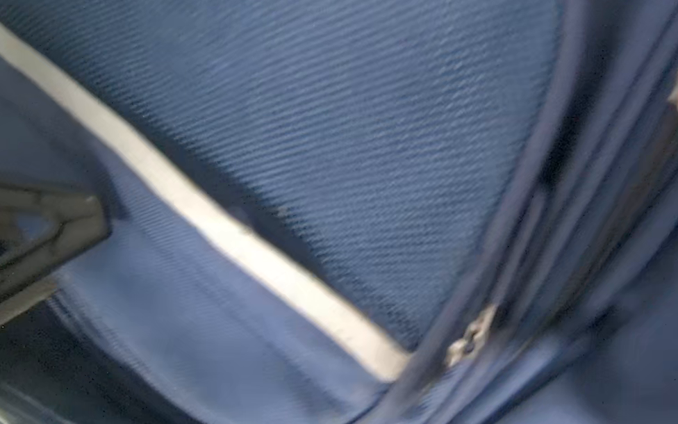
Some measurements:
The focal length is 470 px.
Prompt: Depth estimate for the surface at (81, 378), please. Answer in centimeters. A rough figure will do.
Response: About 20 centimeters

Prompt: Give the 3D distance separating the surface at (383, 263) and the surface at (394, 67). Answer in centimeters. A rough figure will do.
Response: About 4 centimeters

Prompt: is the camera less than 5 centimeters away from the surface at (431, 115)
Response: No

